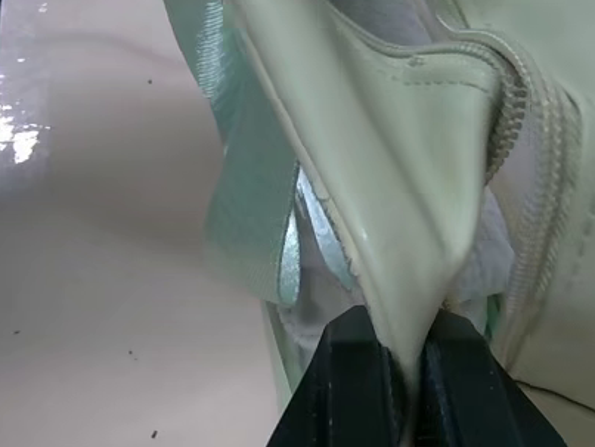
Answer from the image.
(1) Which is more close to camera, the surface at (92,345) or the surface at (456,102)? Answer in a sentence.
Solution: The surface at (456,102) is the nearer one.
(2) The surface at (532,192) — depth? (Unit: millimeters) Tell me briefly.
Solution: About 82 millimeters.
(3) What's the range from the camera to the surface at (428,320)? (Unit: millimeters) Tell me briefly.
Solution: Depth: 75 millimeters.
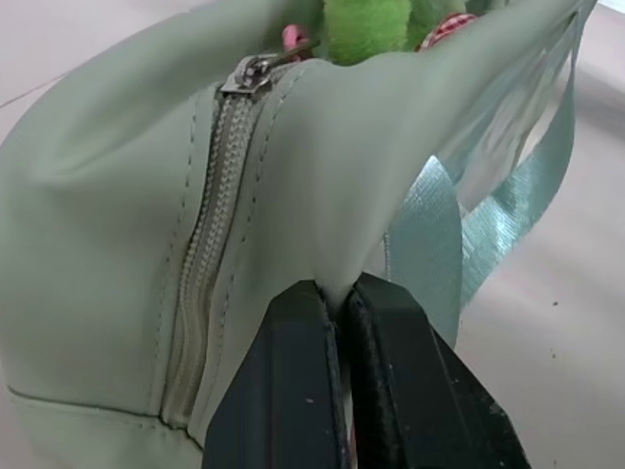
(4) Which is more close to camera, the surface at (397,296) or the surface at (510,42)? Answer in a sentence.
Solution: The surface at (397,296) is the nearer one.
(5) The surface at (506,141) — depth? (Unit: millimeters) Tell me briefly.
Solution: About 190 millimeters.
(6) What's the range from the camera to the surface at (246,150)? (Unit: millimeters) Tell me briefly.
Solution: Depth: 111 millimeters.
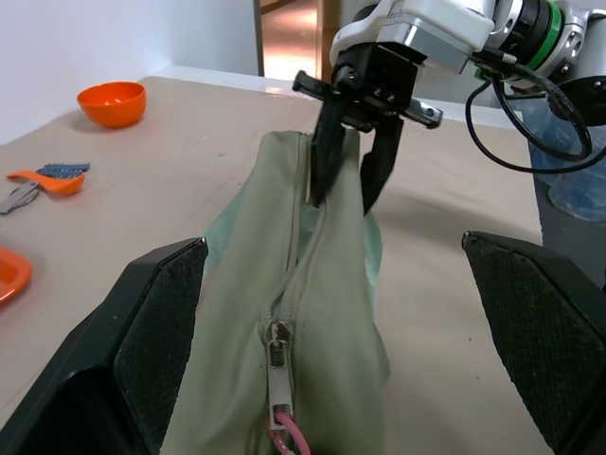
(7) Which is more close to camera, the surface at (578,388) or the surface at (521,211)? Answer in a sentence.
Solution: The surface at (578,388) is the nearer one.
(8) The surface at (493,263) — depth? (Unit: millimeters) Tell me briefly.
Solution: About 88 millimeters.
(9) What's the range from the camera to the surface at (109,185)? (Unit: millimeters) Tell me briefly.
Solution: Depth: 483 millimeters.
